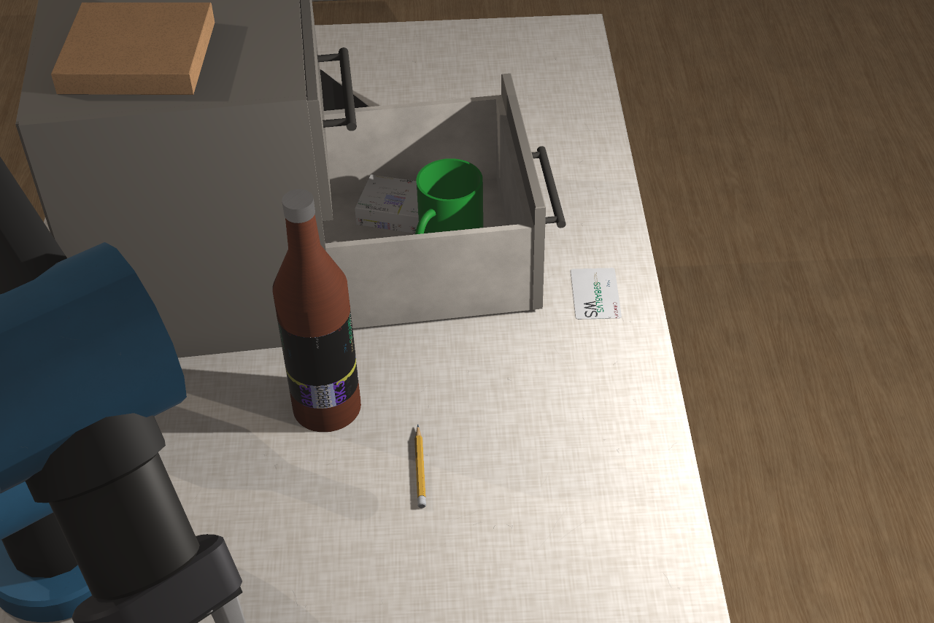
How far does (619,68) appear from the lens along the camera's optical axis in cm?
299.0

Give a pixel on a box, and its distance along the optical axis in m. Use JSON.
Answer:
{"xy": [134, 49], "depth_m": 1.326}

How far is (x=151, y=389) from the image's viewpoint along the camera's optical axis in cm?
77.6

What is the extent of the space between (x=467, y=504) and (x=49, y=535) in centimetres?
41.5

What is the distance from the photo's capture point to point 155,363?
0.770 metres

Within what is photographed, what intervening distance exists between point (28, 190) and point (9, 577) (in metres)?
1.595

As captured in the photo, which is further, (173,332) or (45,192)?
(173,332)

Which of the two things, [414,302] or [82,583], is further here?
[414,302]

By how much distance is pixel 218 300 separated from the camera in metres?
1.478

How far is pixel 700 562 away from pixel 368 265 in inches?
19.08

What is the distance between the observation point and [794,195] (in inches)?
105.18

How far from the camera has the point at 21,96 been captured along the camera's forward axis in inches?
51.81

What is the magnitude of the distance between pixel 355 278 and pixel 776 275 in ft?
4.055

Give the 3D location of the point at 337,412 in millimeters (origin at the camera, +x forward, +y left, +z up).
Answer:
(1434, 140, -109)

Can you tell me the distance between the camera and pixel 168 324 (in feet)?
4.901

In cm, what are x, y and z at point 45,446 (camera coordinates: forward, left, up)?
(75.1, 23.8, -7.6)

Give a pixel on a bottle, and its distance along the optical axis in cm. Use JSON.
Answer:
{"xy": [315, 324], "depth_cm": 133.2}

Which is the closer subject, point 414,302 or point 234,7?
point 234,7

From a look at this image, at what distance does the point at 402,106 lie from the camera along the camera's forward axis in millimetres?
1641
